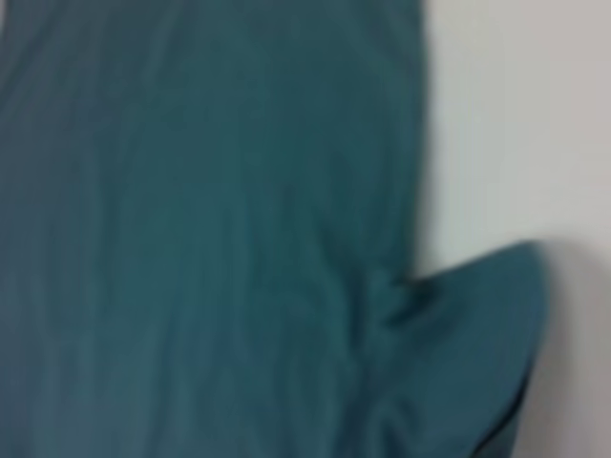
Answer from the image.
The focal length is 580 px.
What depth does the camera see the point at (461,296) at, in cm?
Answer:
27.1 cm.
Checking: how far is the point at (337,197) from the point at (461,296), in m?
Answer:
0.094 m.
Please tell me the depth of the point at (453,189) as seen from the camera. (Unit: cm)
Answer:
29.5 cm.
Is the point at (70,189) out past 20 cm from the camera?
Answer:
Yes.
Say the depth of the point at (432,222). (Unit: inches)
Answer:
11.6 in.
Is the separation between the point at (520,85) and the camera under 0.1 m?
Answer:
No.
